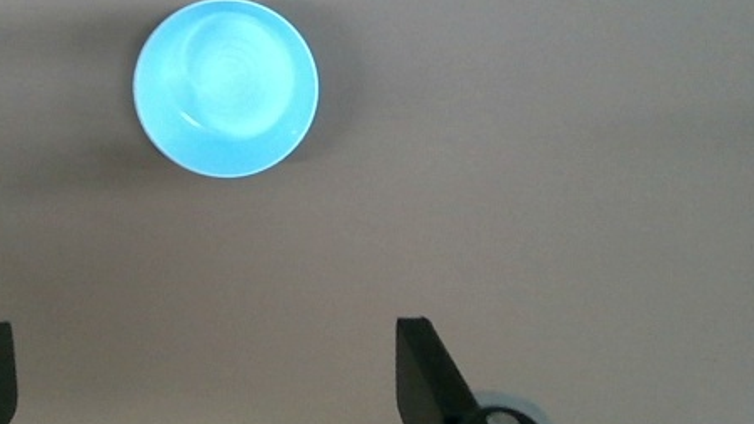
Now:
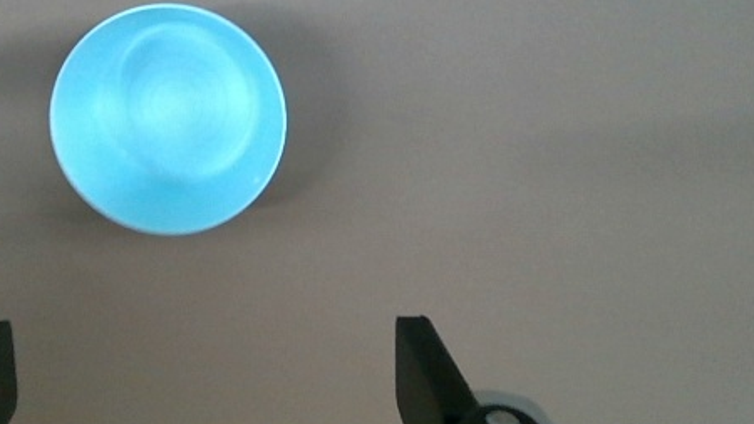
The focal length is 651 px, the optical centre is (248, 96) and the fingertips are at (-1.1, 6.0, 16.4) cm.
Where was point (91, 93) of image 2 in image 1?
[161, 66]
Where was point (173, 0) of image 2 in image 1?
out of view
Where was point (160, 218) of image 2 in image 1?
[211, 165]
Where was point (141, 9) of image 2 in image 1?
[205, 2]
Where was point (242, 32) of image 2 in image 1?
[286, 22]
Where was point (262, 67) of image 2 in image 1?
[300, 51]
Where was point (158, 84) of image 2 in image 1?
[214, 61]
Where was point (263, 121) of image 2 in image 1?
[298, 94]
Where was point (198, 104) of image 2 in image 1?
[245, 78]
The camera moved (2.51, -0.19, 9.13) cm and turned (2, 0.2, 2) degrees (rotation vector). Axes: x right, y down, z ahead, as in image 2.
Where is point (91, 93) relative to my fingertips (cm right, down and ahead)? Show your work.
Same point in image 1: (161, 66)
Lens distortion: small
Corrected for the turn = (161, 66) rotated by (-2, -0.2, -2) degrees = (158, 92)
Shift in x = 158 - 91 = 67 px
Pixels from centre = 158 - 248 = -90 px
Depth = (focal length * move right - pixels from centre * move ahead) / shift = (651 * 2.51 - (-90) * 9.13) / 67 = (1634.01 - (-821.7)) / 67 = 2455.71 / 67 = 36.7 cm
Right of the camera = (x - centre x) * depth / focal length = (91 - 248) * 36.7 / 651 = -8.9 cm
Down from the camera = (y - centre y) * depth / focal length = (93 - 96) * 36.7 / 651 = -0.2 cm
Offset = (right, down, depth) - fingertips = (-8.9, -0.2, 36.7) - (-1.1, 6.0, 16.4) = (-7.8, -6.2, 20.3) cm
Is that point where the fingertips would close? no
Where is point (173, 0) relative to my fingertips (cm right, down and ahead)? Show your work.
Same point in image 1: out of view, so can't triangulate
Estimated depth ~ 36.3 cm
Right of the camera = (x - centre x) * depth / focal length = (173 - 248) * 36.3 / 651 = -4.2 cm
Down from the camera = (y - centre y) * depth / focal length = (0 - 96) * 36.3 / 651 = -5.4 cm
Offset = (right, down, depth) - fingertips = (-4.2, -5.4, 36.3) - (-1.1, 6.0, 16.4) = (-3.1, -11.4, 19.9) cm
Is that point where the fingertips would close? no
